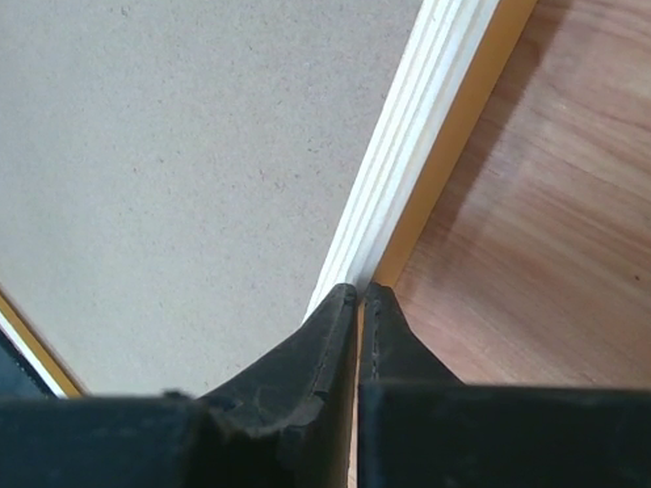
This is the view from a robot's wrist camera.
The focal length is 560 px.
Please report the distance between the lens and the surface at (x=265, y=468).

50 mm

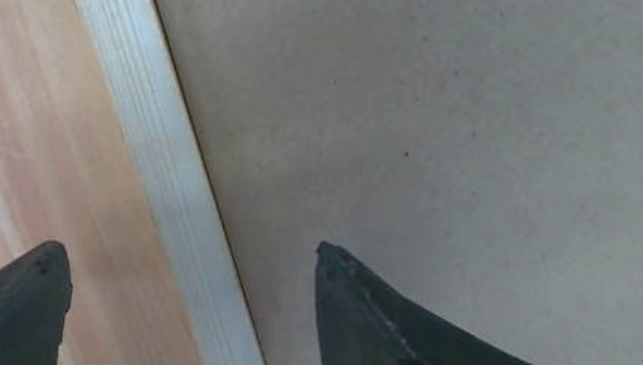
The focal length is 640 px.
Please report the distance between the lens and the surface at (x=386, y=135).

167 mm

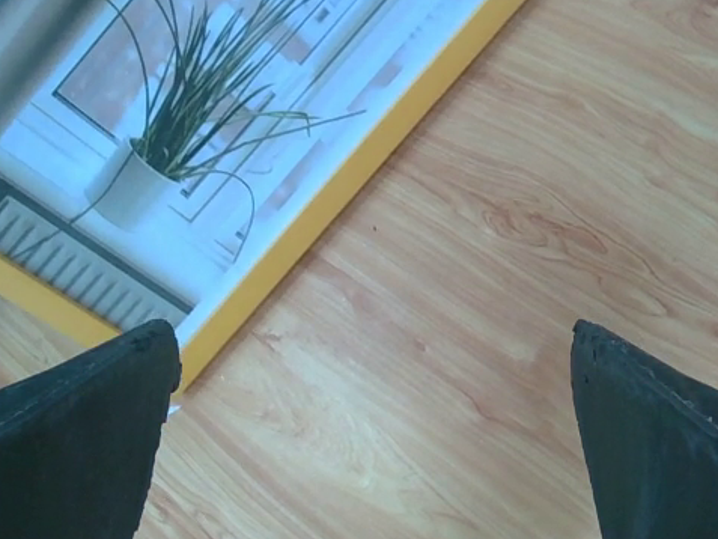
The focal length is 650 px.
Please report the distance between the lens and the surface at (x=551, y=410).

396 mm

